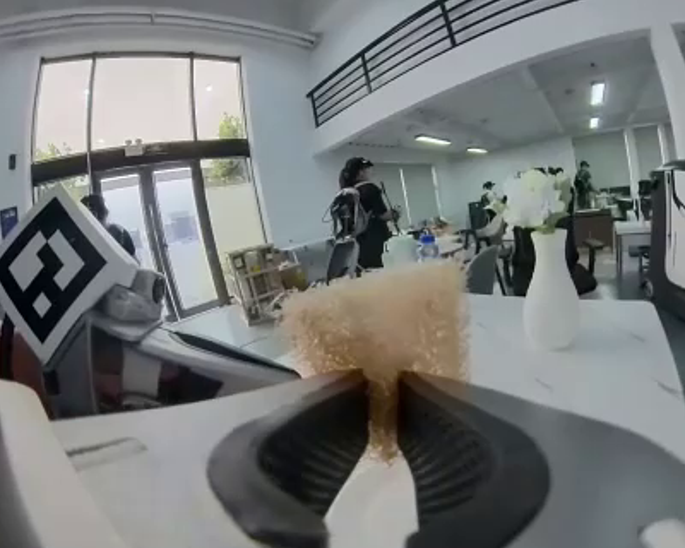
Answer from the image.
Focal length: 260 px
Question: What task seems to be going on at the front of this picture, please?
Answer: The gripper seems to be holding a tan, fuzzy-looking object above a white surface.

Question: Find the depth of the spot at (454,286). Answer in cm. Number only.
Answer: 10.9

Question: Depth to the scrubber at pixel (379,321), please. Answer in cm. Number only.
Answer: 10.7

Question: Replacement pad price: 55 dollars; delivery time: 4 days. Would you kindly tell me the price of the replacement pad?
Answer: The replacement pad costs 55 dollars.

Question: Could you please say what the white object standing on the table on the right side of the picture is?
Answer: It is a white vase with white flowers in it.

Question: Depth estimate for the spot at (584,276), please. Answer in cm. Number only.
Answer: 114.9

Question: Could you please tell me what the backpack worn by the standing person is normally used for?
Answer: It is normally used for carrying personal belongings on one's back.

